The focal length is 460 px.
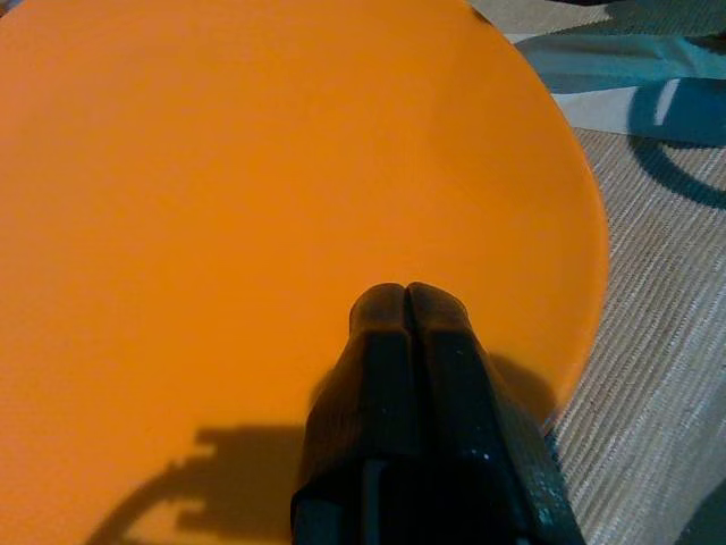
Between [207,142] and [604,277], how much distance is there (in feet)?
0.41

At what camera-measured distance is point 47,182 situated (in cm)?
15.3

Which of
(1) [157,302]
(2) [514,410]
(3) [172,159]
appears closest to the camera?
(2) [514,410]

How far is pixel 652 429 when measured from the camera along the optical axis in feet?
0.41

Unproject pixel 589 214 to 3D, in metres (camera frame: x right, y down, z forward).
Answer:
(0.056, -0.014, 0.112)

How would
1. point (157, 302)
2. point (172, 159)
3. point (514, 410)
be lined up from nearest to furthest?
point (514, 410) < point (157, 302) < point (172, 159)

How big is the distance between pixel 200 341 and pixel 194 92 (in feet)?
0.32

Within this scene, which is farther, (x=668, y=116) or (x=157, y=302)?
(x=668, y=116)

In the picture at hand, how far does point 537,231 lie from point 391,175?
0.04 metres

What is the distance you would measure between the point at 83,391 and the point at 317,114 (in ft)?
0.35

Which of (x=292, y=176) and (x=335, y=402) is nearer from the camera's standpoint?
(x=335, y=402)

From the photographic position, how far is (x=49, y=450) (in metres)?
0.11

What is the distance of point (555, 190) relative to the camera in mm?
117

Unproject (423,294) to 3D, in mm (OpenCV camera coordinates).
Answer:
(12, 5, 90)

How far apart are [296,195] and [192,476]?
0.258 feet

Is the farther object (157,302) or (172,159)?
(172,159)

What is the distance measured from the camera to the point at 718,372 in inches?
5.09

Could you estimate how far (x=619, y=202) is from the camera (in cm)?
15.9

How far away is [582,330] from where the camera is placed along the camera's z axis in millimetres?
100

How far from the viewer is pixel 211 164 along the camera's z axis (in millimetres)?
147

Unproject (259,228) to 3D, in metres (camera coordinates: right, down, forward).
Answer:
(-0.031, -0.012, 0.131)

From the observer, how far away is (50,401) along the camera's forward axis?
0.374 feet

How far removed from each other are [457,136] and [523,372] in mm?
72
